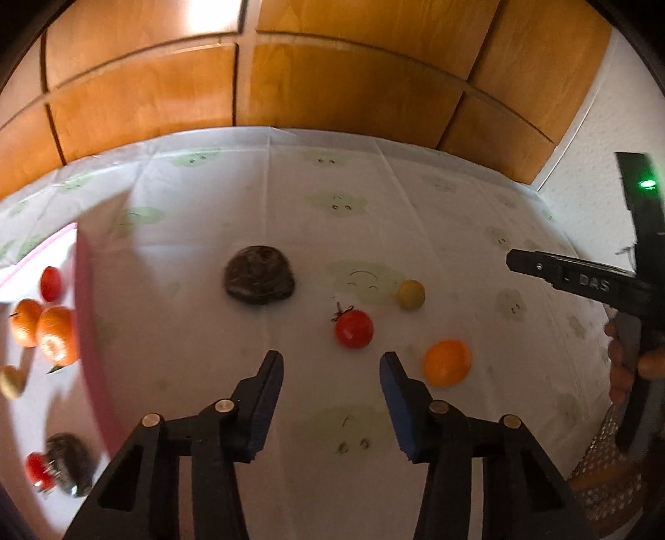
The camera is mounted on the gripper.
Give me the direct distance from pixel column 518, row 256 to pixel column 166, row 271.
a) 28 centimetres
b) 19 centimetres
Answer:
a
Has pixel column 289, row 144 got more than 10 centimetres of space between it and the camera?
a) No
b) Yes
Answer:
b
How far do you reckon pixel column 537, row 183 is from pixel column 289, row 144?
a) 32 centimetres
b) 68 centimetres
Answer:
b
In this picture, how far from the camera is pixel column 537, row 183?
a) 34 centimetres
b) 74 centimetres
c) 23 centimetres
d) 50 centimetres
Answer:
d
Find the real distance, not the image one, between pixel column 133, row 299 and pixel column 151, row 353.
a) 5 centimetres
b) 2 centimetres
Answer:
a
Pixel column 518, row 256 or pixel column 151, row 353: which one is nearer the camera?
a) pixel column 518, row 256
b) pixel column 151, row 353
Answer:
b
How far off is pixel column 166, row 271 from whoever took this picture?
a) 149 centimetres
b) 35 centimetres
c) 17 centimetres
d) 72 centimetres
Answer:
c
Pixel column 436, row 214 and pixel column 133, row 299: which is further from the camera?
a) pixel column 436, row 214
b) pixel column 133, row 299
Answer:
a
